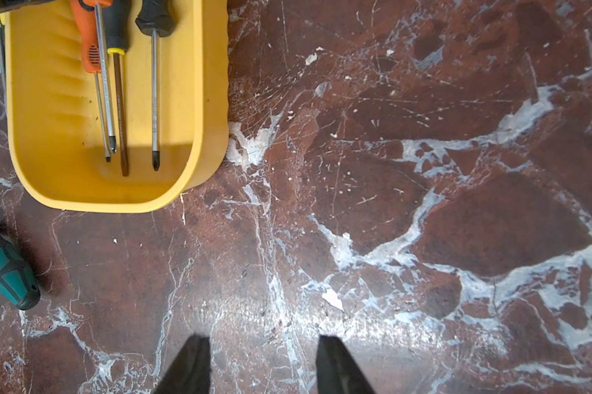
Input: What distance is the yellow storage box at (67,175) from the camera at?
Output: 26.3 centimetres
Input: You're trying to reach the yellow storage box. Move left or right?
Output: Left
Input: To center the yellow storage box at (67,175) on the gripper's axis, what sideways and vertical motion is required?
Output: Left by 15.8 centimetres / down by 3.9 centimetres
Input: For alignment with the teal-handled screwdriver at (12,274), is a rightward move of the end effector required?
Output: No
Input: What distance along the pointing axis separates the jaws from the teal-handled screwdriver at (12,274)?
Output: 16.5 centimetres
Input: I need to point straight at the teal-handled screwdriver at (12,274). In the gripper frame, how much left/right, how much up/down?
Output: Left by 23.5 centimetres / down by 13.7 centimetres
